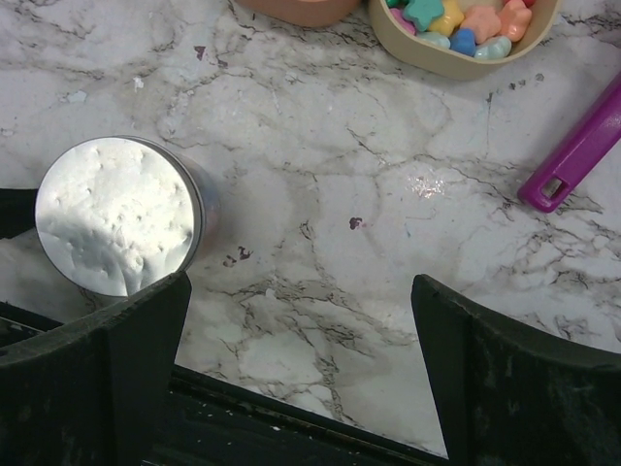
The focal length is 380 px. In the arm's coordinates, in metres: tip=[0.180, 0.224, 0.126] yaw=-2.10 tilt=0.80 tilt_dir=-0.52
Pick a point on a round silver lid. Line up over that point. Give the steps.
Round silver lid: at (114, 216)
Going straight down, the gripper lands at: (307, 253)
Gap right in the image ~ -0.096 m
Gap up in the image ~ 0.028 m
Image right, in the arm's axes = (cos(yaw), sin(yaw)) = (cos(-2.10), sin(-2.10)) = (-0.505, -0.863)
Image up, in the arm's axes = (-sin(yaw), cos(yaw)) = (0.863, -0.505)
Move = gap right * image right + gap up * image up = -0.096 * (-0.505, -0.863) + 0.028 * (0.863, -0.505) = (0.073, 0.069) m
New position = tip + move = (0.180, 0.224) + (0.073, 0.069) = (0.253, 0.293) m
Length of the move = sqrt(0.073**2 + 0.069**2) = 0.100 m
Lined up already (within 0.02 m)? 0.100 >= 0.02, so no
